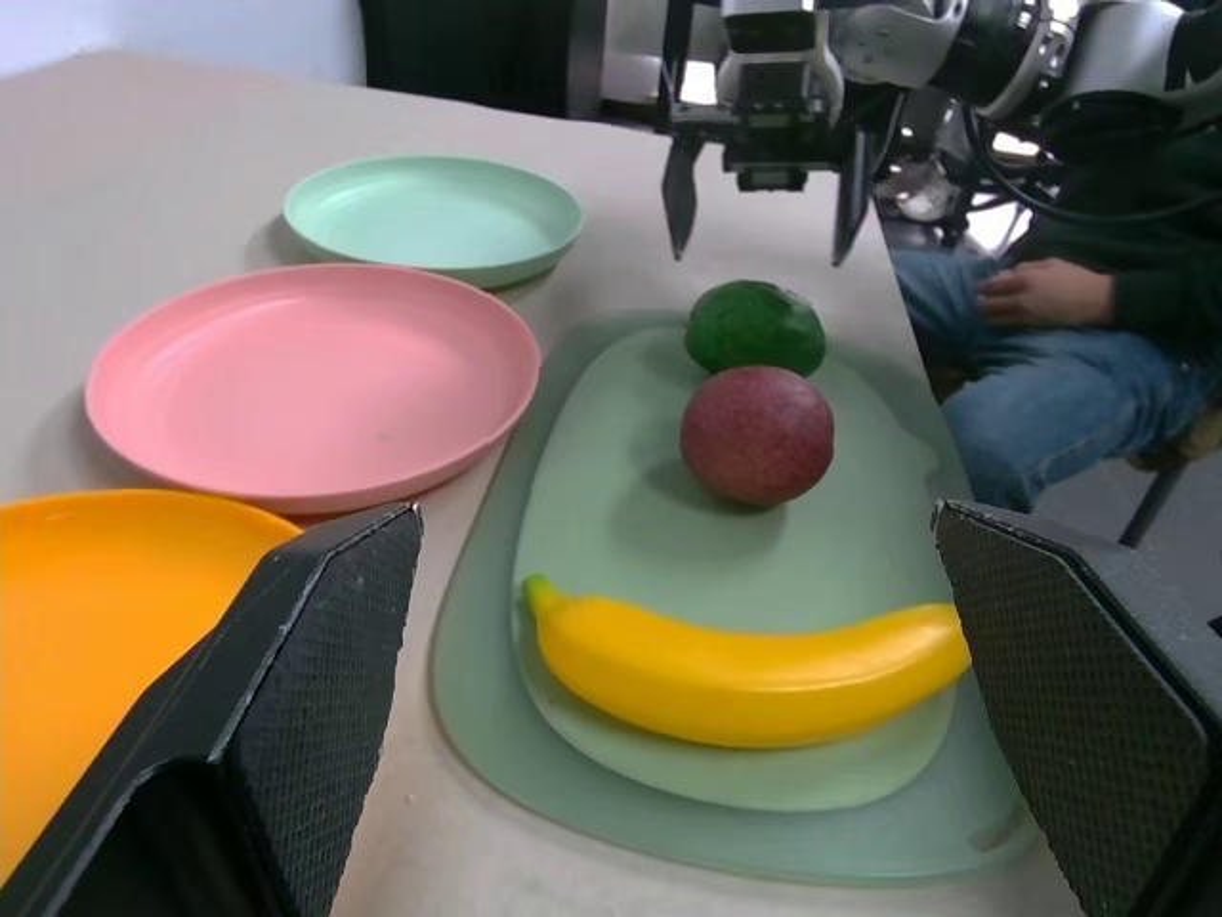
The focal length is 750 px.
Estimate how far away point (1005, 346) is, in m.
0.90
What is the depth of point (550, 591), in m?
0.26
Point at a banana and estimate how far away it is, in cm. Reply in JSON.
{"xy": [669, 677], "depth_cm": 22.8}
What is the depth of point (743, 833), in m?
0.21
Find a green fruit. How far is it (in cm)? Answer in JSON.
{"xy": [749, 323], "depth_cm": 38.3}
